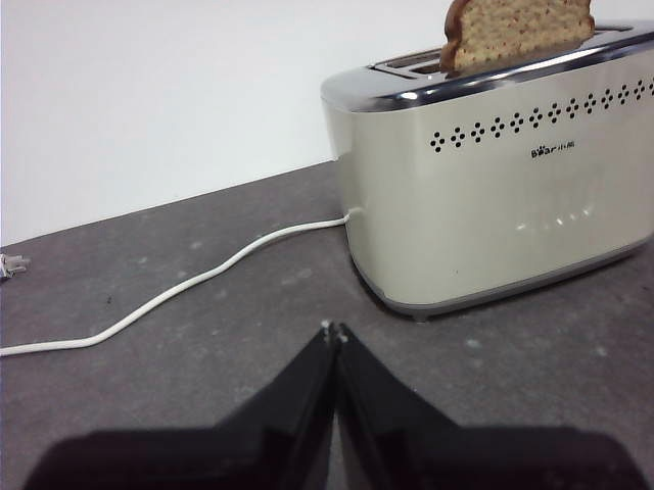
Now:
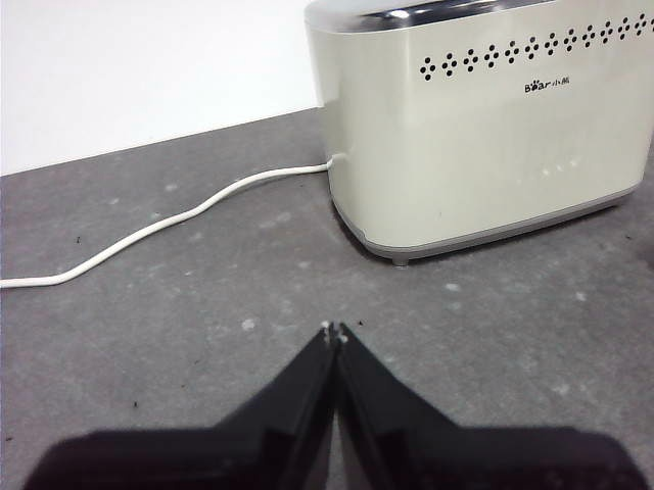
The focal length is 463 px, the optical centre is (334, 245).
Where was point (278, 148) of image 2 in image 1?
[297, 203]
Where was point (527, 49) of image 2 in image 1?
[531, 119]
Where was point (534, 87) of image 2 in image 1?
[541, 152]
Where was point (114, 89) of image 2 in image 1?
[142, 152]
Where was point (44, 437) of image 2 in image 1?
out of view
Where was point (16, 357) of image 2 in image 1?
[53, 422]
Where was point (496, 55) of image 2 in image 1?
[501, 126]
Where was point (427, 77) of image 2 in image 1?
[437, 149]
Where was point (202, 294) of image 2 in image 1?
[229, 354]
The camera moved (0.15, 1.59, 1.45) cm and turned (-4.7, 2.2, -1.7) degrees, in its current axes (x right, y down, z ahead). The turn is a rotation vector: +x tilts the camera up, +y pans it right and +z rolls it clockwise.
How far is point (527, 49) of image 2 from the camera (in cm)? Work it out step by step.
In image 1: (531, 119)
Lens distortion: small
With the camera's turn undone = (531, 119) rotated by (4.7, -2.2, 1.7) degrees = (519, 85)
Shift in y = 85 - 49 = 36 px
Pixels from centre = 85 - 245 = -160 px
Depth = (focal length × move down - pixels from centre × move ahead) / shift = (463 × 1.59 - (-160) × 1.45) / 36 = (736.17 - (-232)) / 36 = 968.17 / 36 = 26.9 cm
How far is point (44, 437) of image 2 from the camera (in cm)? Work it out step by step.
In image 1: out of view, so can't triangulate
Estimated depth ≈ 26.6 cm
